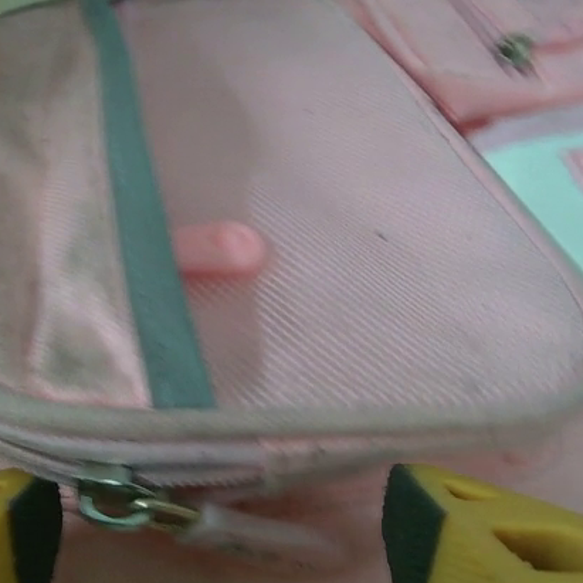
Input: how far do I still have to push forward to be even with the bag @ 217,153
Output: 3.8 inches
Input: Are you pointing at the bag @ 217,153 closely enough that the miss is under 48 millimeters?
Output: yep
